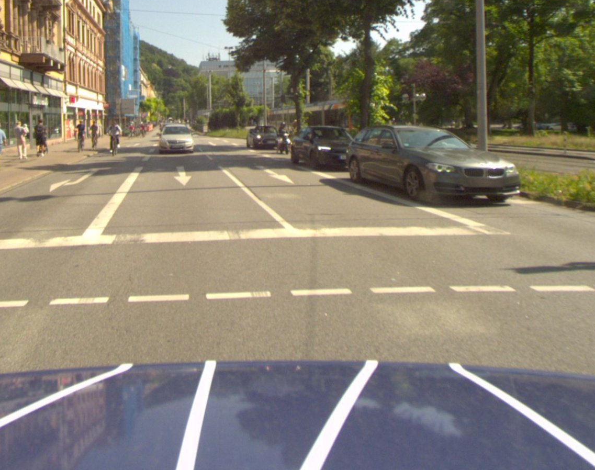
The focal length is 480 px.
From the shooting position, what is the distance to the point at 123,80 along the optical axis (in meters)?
58.8

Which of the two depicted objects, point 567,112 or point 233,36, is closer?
point 233,36

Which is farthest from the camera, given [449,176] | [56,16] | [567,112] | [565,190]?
[567,112]

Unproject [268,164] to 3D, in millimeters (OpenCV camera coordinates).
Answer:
(-1157, -2628, 17966)

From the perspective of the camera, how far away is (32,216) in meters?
8.21

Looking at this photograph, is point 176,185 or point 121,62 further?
point 121,62

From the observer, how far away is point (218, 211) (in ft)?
28.0

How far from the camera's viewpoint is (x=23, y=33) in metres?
24.0

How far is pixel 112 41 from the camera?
188 feet

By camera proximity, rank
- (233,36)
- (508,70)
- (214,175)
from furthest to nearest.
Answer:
1. (508,70)
2. (233,36)
3. (214,175)

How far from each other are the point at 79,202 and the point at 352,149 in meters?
6.93

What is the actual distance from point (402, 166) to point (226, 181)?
16.1 ft

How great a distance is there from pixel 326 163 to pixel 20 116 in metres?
18.3

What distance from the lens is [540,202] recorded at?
402 inches

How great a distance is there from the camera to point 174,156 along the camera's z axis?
21.5 meters

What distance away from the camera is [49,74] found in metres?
28.9

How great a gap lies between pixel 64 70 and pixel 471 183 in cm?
2840

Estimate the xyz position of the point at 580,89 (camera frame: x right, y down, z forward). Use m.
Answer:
(31.96, -16.98, 59.10)

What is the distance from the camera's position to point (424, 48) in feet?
226

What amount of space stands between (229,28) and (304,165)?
43.0 feet

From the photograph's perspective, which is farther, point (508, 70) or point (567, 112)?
point (567, 112)

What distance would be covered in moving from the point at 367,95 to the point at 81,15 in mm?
32194

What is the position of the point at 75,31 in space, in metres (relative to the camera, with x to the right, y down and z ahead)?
(-19.25, -17.20, 36.40)
